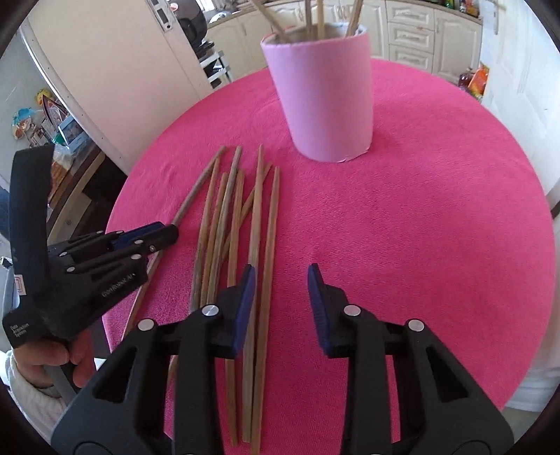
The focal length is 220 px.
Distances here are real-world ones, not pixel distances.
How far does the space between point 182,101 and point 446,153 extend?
50.0 centimetres

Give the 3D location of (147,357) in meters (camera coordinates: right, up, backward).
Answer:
(-0.045, -0.047, -0.049)

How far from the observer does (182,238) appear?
0.186m

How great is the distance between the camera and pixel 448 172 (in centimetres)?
14.6

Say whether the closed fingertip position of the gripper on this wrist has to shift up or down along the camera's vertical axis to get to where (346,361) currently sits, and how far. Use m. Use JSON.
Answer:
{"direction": "down", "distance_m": 0.051}

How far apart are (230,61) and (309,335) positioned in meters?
2.045

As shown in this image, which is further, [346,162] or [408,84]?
[408,84]

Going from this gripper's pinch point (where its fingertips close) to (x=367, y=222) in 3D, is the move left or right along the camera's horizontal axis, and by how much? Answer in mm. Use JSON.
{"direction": "right", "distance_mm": 61}

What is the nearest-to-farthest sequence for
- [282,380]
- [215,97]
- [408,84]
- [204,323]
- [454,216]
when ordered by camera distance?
[204,323] < [282,380] < [454,216] < [408,84] < [215,97]

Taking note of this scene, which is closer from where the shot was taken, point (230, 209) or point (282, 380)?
point (282, 380)

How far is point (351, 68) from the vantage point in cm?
10.9

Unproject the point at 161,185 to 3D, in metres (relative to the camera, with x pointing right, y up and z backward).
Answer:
(-0.150, 0.038, -0.238)

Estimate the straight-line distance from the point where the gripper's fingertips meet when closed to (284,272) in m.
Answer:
0.016

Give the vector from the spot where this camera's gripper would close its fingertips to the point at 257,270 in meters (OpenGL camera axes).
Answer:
(-0.018, -0.002, -0.020)

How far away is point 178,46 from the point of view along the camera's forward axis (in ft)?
1.044

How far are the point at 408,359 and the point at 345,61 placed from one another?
154 mm

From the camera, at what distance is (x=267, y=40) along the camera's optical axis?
4.95 inches

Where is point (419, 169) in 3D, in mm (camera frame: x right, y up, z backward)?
(118, 40, -156)

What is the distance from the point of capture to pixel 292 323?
125mm

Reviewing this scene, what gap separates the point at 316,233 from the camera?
0.153m

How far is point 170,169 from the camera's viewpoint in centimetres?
24.9

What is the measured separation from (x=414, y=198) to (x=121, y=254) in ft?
0.758

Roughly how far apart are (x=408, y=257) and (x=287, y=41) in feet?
0.621

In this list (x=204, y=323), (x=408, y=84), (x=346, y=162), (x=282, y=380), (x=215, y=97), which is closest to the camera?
(x=204, y=323)

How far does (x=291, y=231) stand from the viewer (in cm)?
16.0

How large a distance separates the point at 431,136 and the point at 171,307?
0.958ft

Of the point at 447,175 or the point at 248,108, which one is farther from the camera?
the point at 248,108
